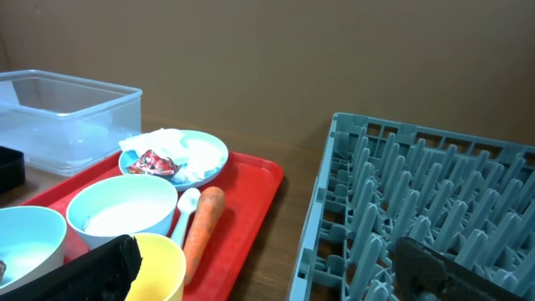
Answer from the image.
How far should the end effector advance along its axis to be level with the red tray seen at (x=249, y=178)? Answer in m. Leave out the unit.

0.347

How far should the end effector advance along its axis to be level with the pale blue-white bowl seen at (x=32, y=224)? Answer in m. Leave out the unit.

0.160

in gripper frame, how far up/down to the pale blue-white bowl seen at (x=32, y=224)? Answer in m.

0.126 down

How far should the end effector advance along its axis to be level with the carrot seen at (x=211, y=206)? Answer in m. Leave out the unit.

0.216

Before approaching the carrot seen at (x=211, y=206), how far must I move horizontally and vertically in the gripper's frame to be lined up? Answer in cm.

7.1 left, then 14.0 down

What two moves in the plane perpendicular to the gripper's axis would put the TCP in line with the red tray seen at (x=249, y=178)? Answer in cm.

2.9 left, then 17.5 down

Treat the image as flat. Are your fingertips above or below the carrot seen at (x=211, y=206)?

below

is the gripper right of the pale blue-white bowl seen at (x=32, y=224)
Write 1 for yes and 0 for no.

1

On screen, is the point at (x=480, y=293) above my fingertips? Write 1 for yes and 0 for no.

0

